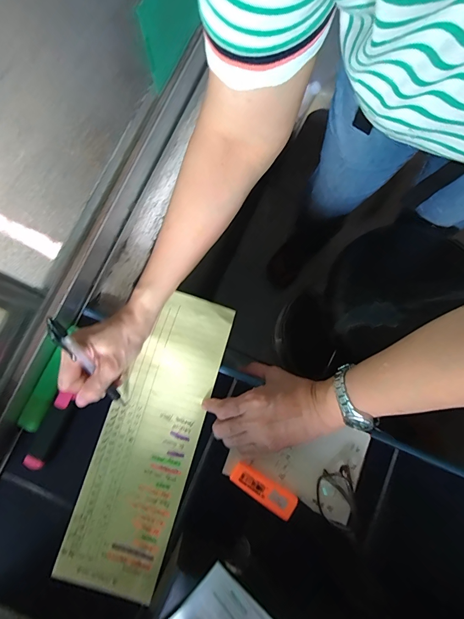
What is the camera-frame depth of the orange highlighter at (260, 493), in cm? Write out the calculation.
Edge pixels: (232, 468), (294, 511)
Actual span across the view ~ 8.0 cm
Span in the image = sqrt((294 - 232)**2 + (511 - 468)**2) = 75 px
Focal length ~ 350 px
Depth = focal length * actual span / span in the image = 350 * 8.0 / 75 = 37.3 cm
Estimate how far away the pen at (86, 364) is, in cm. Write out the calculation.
Edge pixels: (47, 322), (126, 403)
Actual span across the view ~ 11.6 cm
Span in the image = sqrt((126 - 47)**2 + (403 - 322)**2) = 113 px
Depth = focal length * actual span / span in the image = 350 * 11.6 / 113 = 35.9 cm
